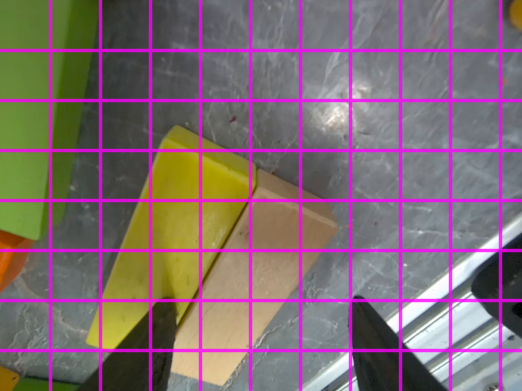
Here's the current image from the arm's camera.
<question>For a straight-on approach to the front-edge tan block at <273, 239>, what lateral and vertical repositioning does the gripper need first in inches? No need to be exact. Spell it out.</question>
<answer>Zero inches right; one inch up.</answer>
